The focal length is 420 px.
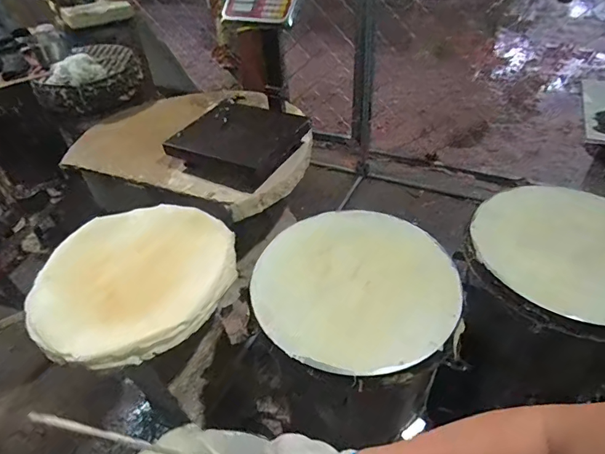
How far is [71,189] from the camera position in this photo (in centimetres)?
228.4

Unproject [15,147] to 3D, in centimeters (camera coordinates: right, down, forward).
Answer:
(-139.6, -38.8, 204.8)

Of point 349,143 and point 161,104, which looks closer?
point 161,104

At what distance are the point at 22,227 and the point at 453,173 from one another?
235.8cm

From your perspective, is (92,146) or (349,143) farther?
(349,143)

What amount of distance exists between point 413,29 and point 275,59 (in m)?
1.478

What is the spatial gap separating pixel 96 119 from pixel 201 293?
1.267m

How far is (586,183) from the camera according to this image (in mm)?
1206

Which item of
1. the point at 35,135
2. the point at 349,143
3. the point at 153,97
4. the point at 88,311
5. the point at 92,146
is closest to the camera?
the point at 88,311

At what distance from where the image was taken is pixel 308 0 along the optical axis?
103.49 inches

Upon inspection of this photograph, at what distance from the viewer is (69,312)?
0.788m

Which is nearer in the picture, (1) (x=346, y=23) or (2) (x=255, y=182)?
(2) (x=255, y=182)

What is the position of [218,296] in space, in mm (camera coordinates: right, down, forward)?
(-156, 130, 782)

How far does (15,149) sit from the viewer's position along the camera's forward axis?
205.7cm

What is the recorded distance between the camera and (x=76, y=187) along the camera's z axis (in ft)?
7.212

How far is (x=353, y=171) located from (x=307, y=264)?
1903mm

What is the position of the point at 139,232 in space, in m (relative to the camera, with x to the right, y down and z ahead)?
(-0.362, 0.012, 0.931)

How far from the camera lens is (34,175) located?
215.3cm

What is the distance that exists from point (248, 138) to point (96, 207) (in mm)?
1429

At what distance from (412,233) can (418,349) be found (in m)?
0.263

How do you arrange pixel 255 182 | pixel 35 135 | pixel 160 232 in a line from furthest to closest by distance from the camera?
1. pixel 35 135
2. pixel 255 182
3. pixel 160 232

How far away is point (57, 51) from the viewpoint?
1757mm

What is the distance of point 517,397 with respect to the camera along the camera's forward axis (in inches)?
36.85
